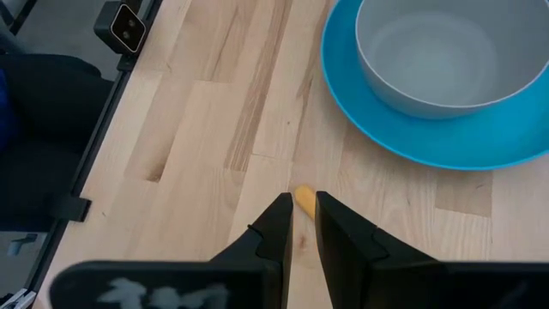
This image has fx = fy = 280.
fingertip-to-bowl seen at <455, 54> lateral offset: 17.7 cm right
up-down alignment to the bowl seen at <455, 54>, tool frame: 5.4 cm up
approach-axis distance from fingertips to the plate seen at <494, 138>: 14.9 cm
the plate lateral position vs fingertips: 19.2 cm right
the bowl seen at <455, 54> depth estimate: 28.9 cm
